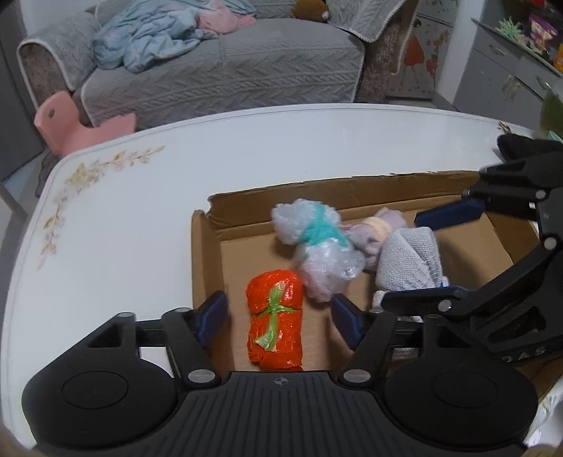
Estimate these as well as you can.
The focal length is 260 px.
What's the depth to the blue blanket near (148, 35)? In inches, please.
27.0
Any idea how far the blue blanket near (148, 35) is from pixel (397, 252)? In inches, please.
43.9
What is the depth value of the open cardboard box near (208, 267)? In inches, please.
6.7
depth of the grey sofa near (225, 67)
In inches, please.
31.5
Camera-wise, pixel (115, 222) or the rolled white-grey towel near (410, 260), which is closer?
rolled white-grey towel near (410, 260)
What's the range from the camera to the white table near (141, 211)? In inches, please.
9.9
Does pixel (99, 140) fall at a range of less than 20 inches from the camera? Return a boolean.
False
